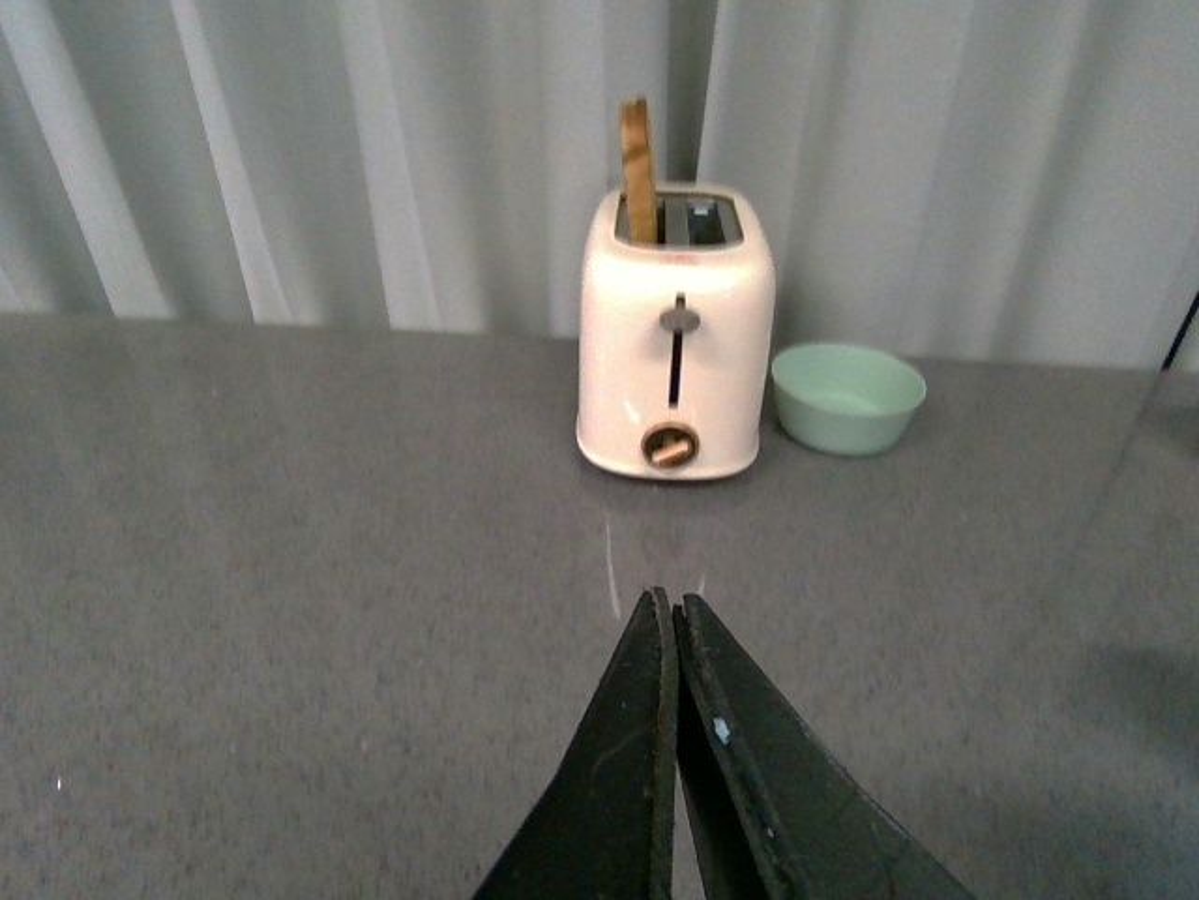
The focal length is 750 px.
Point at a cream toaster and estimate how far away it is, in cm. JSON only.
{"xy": [677, 317], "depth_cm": 44.5}
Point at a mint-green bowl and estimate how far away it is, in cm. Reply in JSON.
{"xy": [881, 389], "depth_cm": 63.3}
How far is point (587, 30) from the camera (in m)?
0.59
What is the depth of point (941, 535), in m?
0.50
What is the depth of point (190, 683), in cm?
39.3
